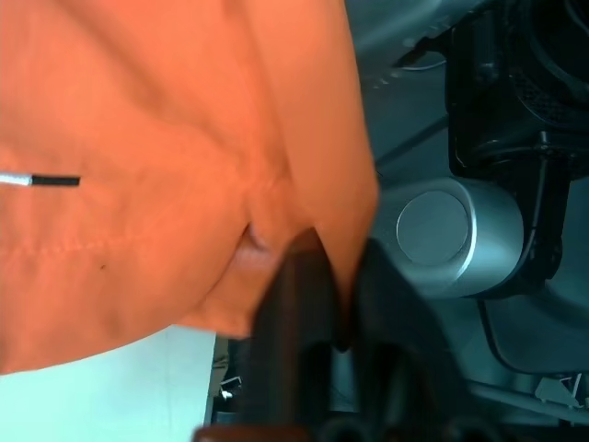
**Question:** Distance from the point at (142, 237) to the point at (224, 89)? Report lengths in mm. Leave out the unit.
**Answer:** 49

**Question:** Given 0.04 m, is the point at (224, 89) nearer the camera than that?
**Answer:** No.

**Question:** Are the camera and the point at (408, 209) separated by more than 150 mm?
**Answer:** Yes.

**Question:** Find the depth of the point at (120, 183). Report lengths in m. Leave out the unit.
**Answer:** 0.109

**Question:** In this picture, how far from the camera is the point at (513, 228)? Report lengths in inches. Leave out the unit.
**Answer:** 10.2

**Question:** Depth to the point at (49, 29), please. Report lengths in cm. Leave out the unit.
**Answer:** 11.6

